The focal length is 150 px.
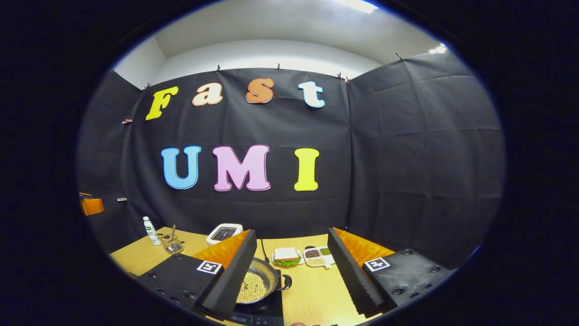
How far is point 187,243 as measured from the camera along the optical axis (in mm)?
559

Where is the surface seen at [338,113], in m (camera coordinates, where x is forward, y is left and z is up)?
(1.030, -0.371, 0.466)

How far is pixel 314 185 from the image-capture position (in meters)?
0.951

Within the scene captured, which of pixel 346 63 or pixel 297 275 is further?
pixel 346 63

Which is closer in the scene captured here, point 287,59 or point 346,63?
point 287,59

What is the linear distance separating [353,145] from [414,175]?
0.541m

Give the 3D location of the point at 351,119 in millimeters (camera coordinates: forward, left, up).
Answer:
(1036, -486, 423)

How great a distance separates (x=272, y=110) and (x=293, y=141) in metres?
0.284

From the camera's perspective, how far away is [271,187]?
2.907ft

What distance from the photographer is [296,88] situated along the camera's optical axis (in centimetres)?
96.3

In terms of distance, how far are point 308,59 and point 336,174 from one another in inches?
50.56

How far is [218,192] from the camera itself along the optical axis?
813 millimetres

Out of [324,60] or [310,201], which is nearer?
[310,201]

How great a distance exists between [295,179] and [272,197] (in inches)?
7.66

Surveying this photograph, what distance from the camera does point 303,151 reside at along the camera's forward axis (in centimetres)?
94.4

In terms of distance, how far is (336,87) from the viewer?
105.6cm

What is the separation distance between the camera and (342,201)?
993 millimetres

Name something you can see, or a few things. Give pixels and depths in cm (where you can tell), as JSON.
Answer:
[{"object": "white toaster", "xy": [224, 233], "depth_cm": 51.6}, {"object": "small bottle", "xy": [148, 230]}, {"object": "wooden table", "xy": [316, 290]}, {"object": "stick", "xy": [173, 231]}, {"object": "divided bean tray", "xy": [319, 256], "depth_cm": 50.1}, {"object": "steel pot", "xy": [258, 281]}]
